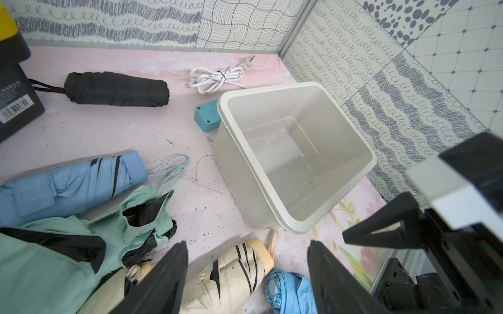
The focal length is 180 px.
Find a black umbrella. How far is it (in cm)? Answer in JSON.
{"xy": [114, 90], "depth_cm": 30.8}
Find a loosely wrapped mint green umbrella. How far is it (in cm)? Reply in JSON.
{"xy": [54, 258], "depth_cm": 16.0}
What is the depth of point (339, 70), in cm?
62.8
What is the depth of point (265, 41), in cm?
68.4
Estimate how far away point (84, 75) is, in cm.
29.8
